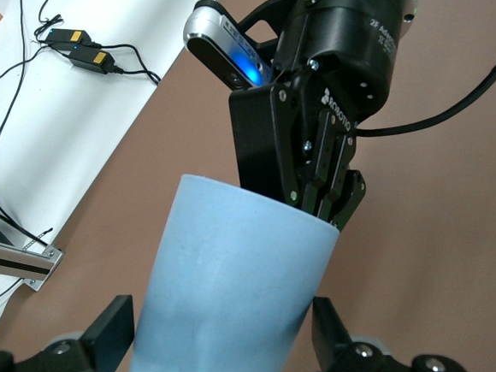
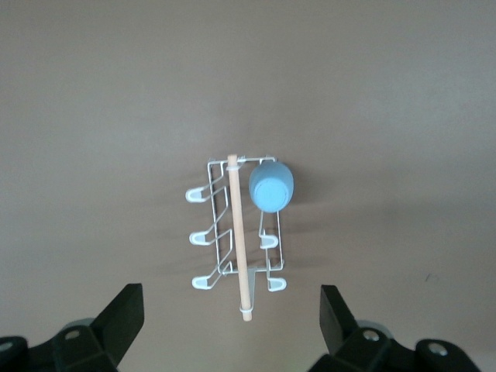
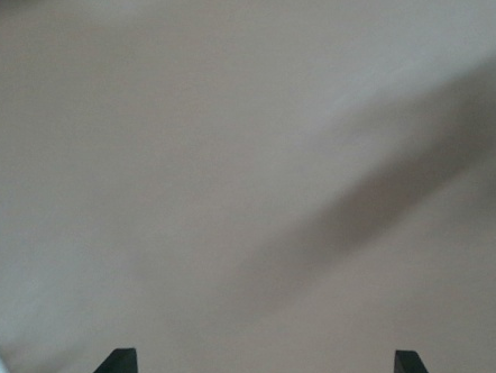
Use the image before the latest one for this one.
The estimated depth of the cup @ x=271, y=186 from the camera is 43.8 centimeters.
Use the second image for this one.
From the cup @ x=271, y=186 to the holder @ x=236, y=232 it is 8.4 centimeters.
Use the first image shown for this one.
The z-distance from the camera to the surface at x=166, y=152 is 66.8 centimeters.
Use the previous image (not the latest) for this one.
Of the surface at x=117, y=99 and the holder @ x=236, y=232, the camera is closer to the holder @ x=236, y=232.
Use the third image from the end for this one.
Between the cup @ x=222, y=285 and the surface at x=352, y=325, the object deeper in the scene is the surface at x=352, y=325.
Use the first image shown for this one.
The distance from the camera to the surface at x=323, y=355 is 12.5 centimeters.
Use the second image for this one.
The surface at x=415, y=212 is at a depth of 59.3 centimeters.
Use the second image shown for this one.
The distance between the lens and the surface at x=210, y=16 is 56.0 centimeters.
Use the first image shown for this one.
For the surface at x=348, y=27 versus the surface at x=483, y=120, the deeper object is the surface at x=483, y=120.
